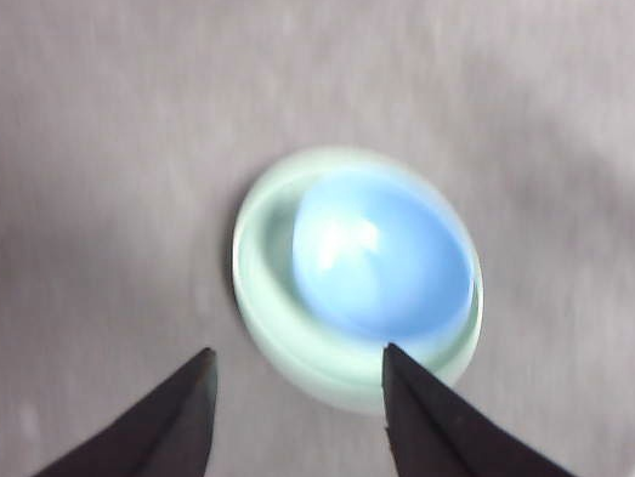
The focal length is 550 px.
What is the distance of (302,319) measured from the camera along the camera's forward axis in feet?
1.314

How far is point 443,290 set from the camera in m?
0.410

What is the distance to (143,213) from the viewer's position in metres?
0.397

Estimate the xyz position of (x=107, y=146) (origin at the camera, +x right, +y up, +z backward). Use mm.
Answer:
(-158, 69, -410)

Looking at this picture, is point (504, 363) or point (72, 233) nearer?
point (72, 233)

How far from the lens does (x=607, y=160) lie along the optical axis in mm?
606

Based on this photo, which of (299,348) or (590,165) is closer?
(299,348)

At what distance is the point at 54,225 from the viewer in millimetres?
371

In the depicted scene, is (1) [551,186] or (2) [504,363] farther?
(1) [551,186]

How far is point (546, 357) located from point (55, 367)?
0.375 m

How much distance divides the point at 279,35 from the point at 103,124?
196 mm

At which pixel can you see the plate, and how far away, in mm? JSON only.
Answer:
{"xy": [268, 290], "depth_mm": 399}

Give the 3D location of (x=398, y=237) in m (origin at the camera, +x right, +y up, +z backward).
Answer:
(0.065, 0.001, -0.443)

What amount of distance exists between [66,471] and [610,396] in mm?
495

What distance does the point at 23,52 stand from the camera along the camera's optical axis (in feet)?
1.373

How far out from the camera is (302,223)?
0.427 meters

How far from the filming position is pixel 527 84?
2.021 feet

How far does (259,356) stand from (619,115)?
1.713ft
